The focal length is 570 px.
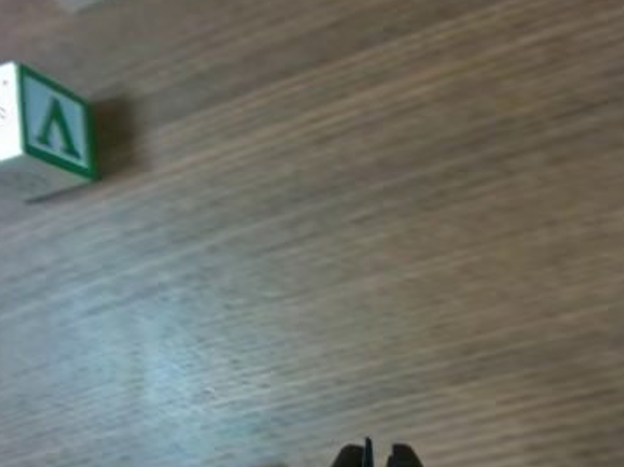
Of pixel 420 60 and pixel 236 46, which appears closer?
pixel 420 60

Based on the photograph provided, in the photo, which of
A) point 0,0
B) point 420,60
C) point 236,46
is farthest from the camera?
point 0,0

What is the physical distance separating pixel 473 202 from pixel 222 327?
3.21 inches

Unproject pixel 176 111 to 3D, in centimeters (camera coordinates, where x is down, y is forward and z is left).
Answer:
(-3.9, 19.3, 4.3)

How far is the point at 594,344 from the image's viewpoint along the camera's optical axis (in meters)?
0.135

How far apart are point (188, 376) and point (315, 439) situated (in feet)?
0.143

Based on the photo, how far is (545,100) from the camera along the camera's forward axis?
0.151 meters

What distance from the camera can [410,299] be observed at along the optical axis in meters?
0.154

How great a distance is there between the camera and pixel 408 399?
14.9 cm

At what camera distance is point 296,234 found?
170 mm

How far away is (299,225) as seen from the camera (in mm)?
170

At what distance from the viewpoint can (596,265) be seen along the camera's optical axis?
138 mm

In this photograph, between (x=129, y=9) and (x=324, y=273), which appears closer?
(x=324, y=273)

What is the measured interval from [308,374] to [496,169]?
77 millimetres

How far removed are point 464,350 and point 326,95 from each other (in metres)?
0.086

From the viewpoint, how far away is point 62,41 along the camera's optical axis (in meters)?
0.216

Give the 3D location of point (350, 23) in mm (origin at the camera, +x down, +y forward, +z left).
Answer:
(-64, 177, -12)

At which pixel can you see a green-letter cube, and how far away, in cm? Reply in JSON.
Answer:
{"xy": [14, 123], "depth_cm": 17.3}
